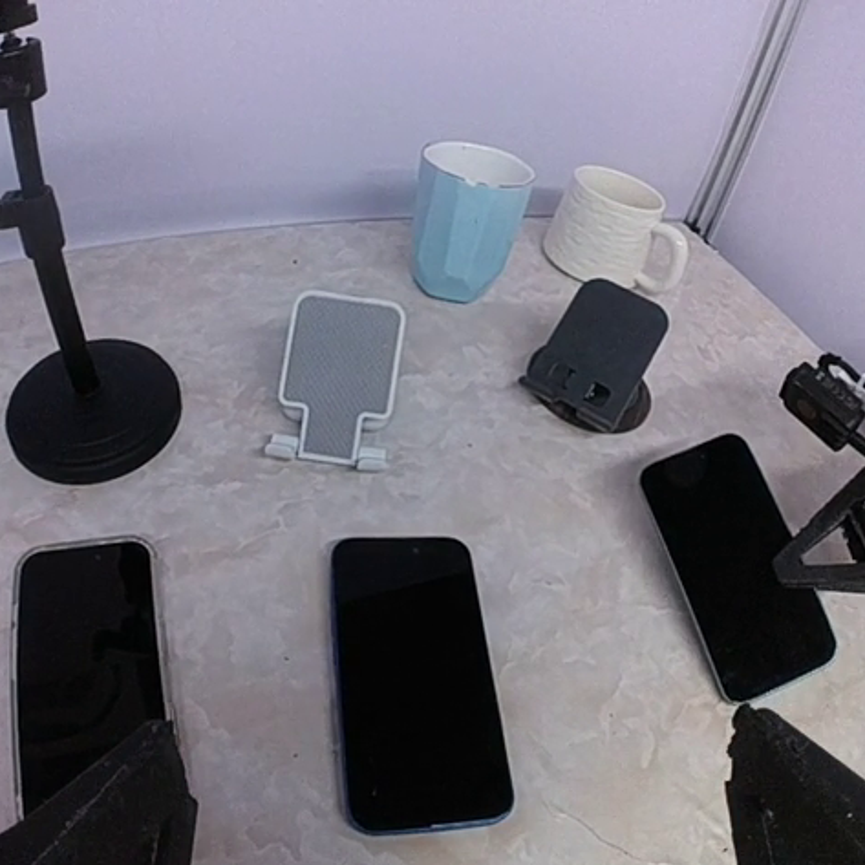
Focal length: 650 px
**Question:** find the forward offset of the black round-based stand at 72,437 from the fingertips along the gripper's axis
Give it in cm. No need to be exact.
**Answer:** 22 cm along the approach axis.

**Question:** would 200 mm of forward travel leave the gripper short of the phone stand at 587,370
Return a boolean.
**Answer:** True

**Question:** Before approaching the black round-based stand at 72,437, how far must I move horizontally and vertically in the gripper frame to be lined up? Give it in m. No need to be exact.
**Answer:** It's 0.21 m to the left and 0.05 m down.

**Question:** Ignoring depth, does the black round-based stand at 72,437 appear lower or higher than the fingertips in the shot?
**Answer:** In the shot, the black round-based stand at 72,437 appears higher than the fingertips.

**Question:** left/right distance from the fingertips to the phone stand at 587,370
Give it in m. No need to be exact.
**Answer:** 0.09 m to the right or so.

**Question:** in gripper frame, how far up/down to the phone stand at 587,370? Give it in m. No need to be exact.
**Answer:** In the gripper frame, the vertical correction needed to align with the phone stand at 587,370 is 0.06 m down.

